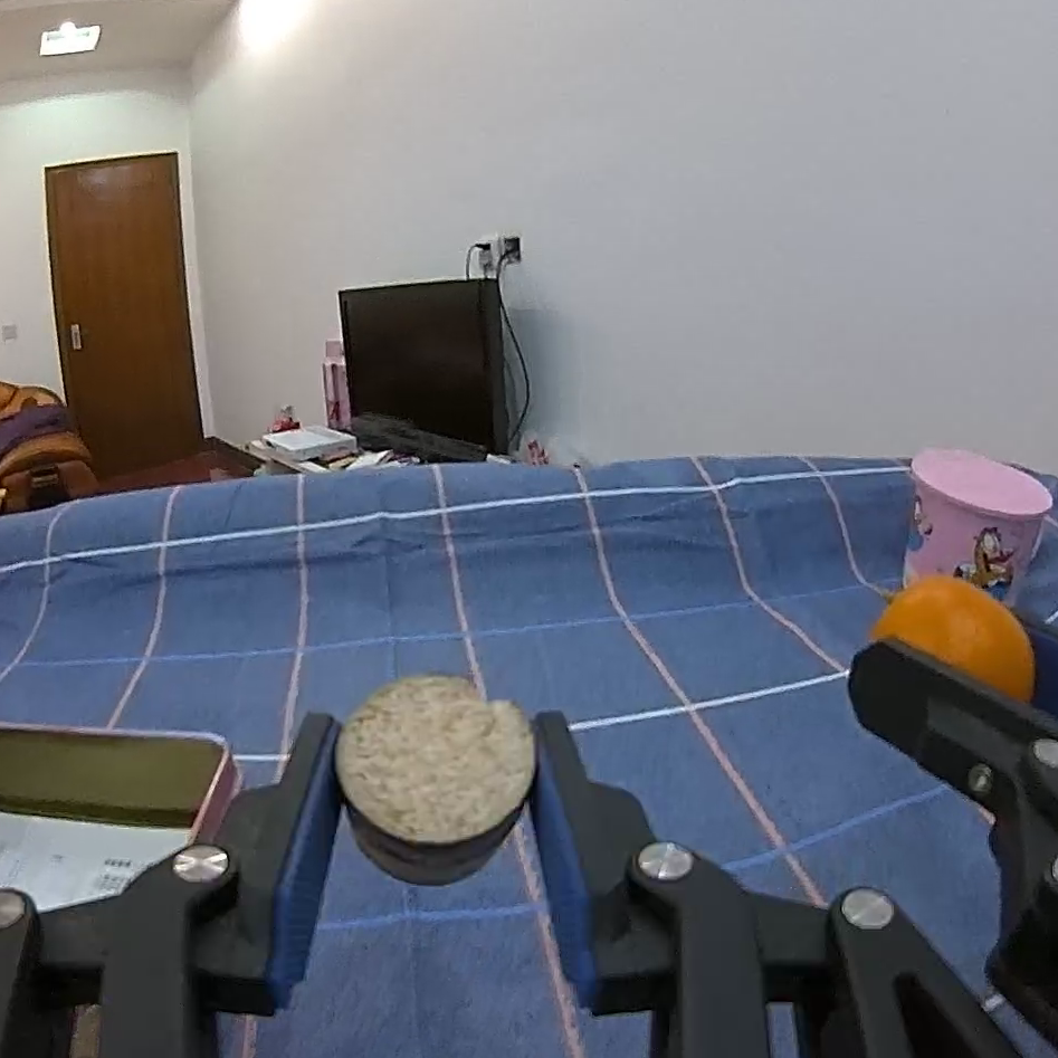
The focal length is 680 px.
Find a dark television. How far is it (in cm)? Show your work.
Position in the image: (425, 343)
Opposite edges: (419, 282), (428, 432)
Size in the image = sqrt((428 - 419)**2 + (432 - 282)**2) = 150 px
Real size ~ 41.8 cm
Distance = focal length * real size / size in the image = 680 * 41.8 / 150 = 189.5 cm
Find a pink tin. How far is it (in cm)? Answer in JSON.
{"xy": [977, 510], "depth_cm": 29.4}
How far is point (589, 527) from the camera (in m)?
0.407
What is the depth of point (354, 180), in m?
2.134
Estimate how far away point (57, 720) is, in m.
0.297
